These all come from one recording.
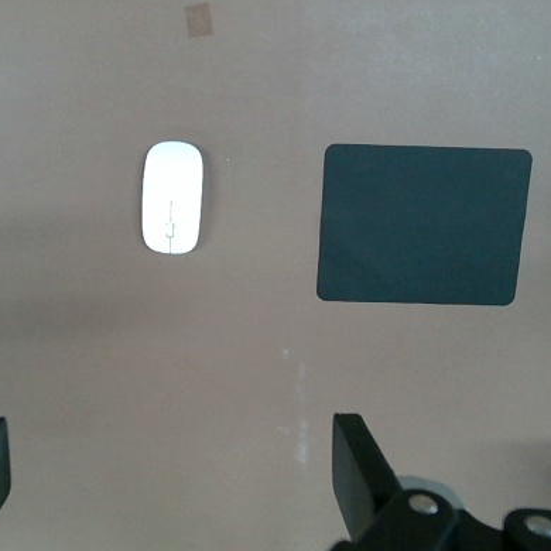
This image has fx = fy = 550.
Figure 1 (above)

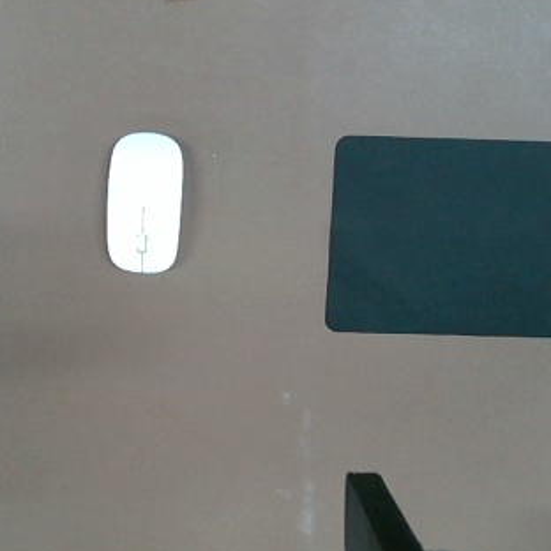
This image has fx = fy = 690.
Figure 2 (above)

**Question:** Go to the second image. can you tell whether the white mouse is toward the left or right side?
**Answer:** left

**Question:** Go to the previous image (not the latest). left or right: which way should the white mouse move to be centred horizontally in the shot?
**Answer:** right

